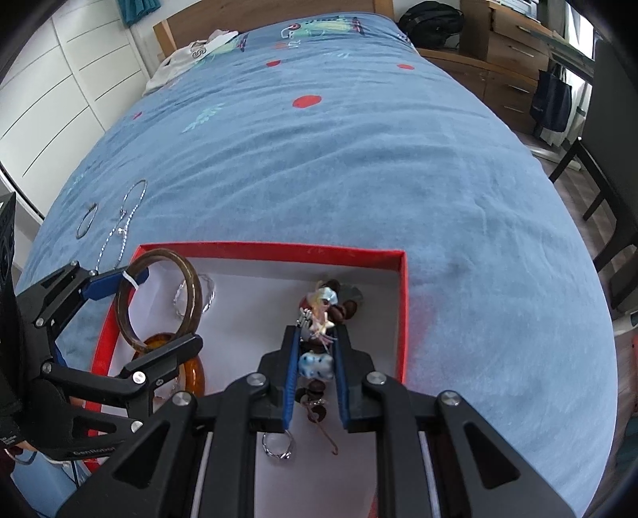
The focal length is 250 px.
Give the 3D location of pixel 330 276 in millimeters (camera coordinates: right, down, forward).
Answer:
(9, 5, 143)

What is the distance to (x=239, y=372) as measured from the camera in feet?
0.45

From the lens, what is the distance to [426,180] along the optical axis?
0.18m

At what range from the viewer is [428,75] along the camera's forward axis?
35.2 cm

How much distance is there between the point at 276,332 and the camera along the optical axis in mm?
144

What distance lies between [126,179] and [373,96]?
1.342 ft

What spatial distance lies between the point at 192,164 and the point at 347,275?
0.25 meters

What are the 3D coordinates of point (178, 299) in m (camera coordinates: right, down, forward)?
(-0.108, 0.025, 0.171)

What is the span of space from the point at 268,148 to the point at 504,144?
0.29 m

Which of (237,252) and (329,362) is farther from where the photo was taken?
(237,252)

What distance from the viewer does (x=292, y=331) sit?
115 millimetres

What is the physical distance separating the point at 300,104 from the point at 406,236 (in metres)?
0.27

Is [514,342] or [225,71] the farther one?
[225,71]

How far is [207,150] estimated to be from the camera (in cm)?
27.1

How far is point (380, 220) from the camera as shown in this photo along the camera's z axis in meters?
0.17

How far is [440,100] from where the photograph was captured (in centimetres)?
26.9

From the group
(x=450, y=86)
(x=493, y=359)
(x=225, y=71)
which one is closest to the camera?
(x=493, y=359)
